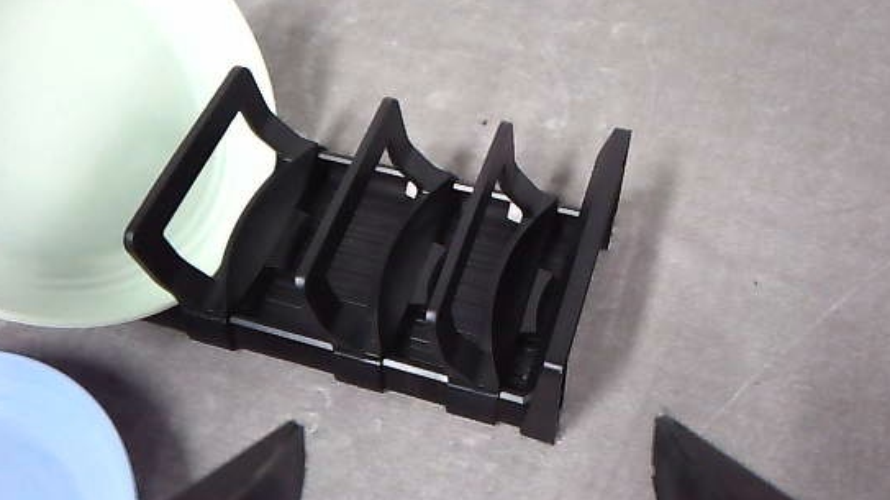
tip-to-blue plate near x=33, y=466 offset = 20 centimeters to the left, 13 centimeters down, 17 centimeters forward
viewer distance to the black rack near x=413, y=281 = 36 centimeters
left or right from the gripper to the black rack = Left
